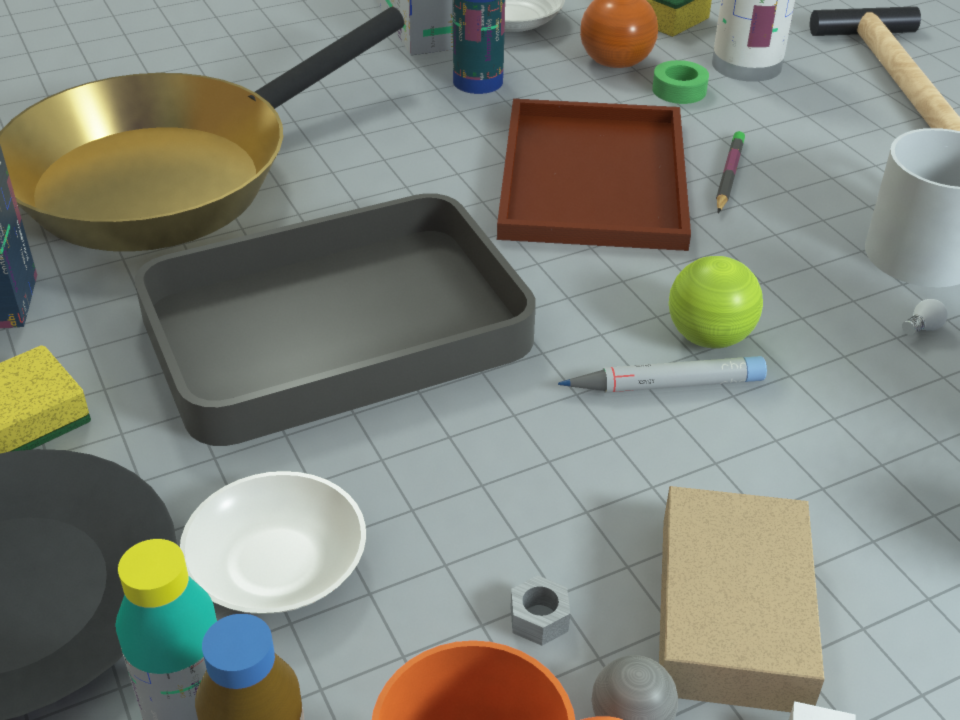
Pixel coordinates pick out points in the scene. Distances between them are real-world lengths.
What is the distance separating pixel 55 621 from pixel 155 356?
0.776 feet

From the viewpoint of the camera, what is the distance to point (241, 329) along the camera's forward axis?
0.886m

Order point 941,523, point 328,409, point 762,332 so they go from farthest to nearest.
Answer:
point 762,332, point 328,409, point 941,523

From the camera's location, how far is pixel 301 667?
668mm

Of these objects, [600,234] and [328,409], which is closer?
[328,409]

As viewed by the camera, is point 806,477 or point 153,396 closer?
point 806,477

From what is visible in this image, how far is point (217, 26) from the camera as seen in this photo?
1270mm

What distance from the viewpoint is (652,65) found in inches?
47.84

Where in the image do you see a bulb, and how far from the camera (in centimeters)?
[926,317], 88.3 centimeters

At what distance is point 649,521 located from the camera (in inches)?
29.64

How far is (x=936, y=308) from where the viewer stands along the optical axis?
884 mm

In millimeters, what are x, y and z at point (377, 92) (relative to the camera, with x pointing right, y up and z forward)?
(-99, 259, 1166)

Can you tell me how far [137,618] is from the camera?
0.559m

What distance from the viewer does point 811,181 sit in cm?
105.4

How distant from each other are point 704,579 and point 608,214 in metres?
0.412

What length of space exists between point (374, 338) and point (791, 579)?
35.3 centimetres

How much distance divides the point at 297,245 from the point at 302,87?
219mm

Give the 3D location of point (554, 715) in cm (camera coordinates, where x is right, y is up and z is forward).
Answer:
(3.4, -16.3, 55.3)

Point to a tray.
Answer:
(595,176)
